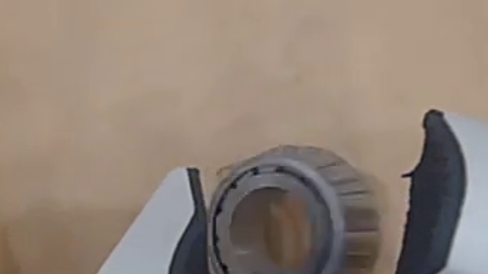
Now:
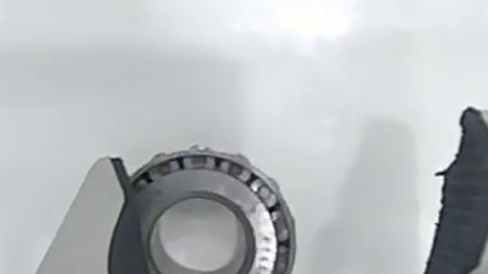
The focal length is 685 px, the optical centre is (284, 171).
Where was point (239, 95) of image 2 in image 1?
out of view
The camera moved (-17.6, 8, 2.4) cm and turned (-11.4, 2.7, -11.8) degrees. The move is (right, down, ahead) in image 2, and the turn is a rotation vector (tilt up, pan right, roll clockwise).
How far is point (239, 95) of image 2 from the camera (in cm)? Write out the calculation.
Same point in image 1: out of view, so can't triangulate
Depth by eye ≈ 14.5 cm
